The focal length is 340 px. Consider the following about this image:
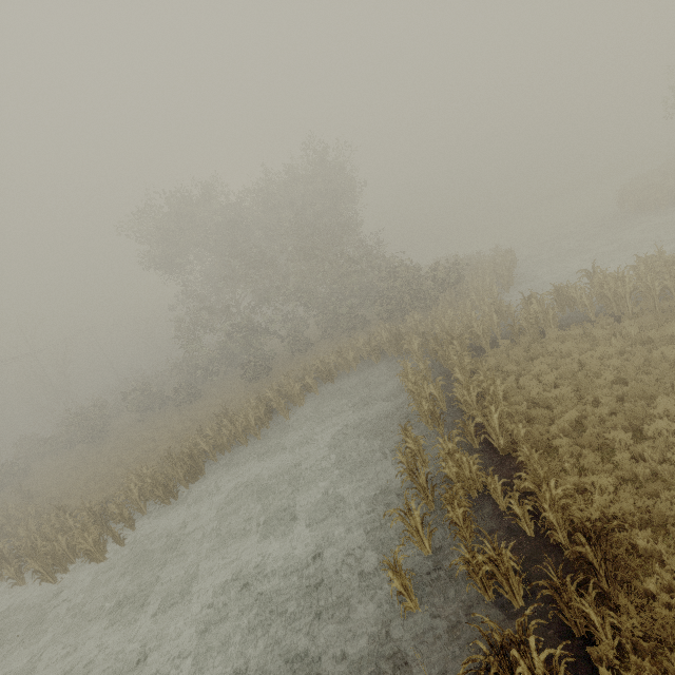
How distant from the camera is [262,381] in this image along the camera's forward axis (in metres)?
27.5

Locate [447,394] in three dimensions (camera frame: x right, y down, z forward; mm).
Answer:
(4664, 2432, 14281)

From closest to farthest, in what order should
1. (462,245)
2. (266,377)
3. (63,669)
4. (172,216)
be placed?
(63,669), (266,377), (172,216), (462,245)

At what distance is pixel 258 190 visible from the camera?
28.6 m

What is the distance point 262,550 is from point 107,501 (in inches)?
536

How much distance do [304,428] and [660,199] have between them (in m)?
31.4

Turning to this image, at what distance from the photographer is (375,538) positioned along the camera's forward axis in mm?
9180

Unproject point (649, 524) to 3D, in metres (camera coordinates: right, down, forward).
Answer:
(6.13, 3.68, 6.64)

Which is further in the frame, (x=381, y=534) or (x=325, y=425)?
(x=325, y=425)

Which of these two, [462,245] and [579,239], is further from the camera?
[462,245]

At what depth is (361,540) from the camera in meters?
9.34

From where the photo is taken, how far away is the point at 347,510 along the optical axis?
10.6 metres

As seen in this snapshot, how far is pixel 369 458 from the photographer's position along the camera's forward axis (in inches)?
496

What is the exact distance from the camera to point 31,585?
14281 millimetres

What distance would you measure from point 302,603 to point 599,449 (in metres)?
8.31

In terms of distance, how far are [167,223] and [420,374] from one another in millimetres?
24180

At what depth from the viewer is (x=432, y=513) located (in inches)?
359

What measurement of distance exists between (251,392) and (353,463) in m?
14.1

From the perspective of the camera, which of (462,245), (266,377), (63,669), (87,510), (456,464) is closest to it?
(456,464)

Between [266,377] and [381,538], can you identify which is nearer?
[381,538]

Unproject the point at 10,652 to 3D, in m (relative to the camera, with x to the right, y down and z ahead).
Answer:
(-10.82, 10.40, 11.15)
